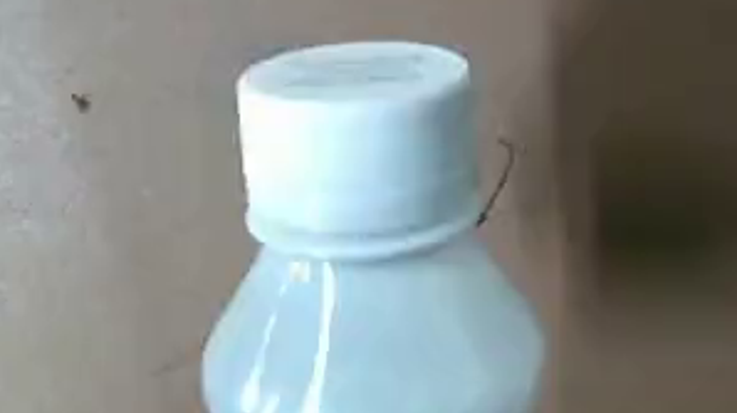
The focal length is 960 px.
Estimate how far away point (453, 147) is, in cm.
11.0
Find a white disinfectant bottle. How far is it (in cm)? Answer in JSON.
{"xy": [374, 352], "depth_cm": 10.7}
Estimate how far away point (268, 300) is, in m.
0.112
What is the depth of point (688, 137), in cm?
18.3
